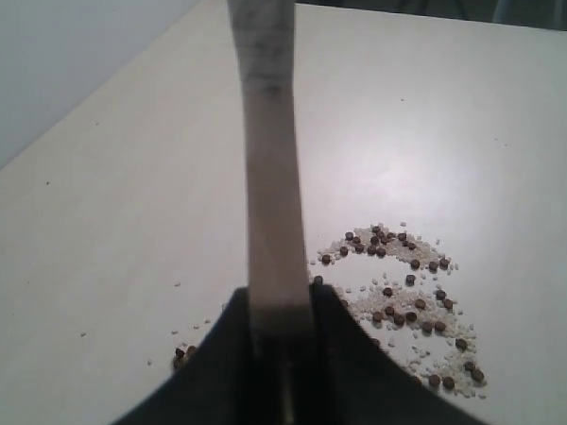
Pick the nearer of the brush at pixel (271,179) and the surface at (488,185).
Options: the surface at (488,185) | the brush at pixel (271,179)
the brush at pixel (271,179)
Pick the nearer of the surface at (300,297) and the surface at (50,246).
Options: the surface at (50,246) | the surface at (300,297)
the surface at (300,297)
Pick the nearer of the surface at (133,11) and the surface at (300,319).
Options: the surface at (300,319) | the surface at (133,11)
the surface at (300,319)
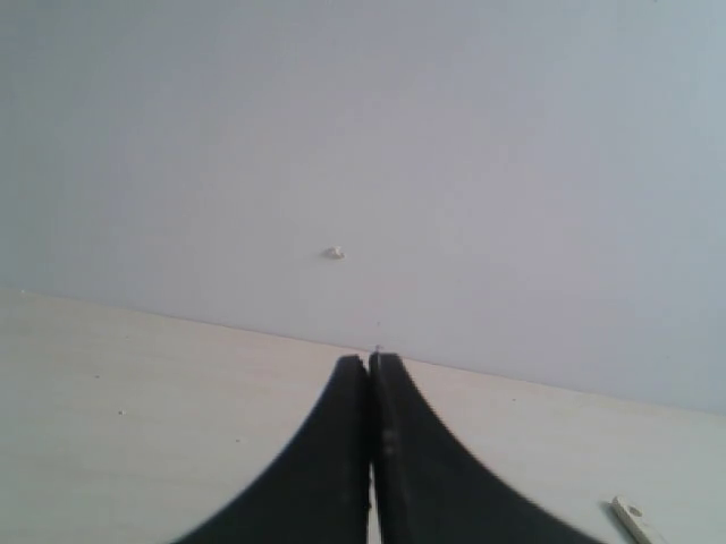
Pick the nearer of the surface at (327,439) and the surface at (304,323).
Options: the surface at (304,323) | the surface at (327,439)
the surface at (327,439)
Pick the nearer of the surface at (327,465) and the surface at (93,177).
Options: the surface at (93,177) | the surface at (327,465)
the surface at (327,465)
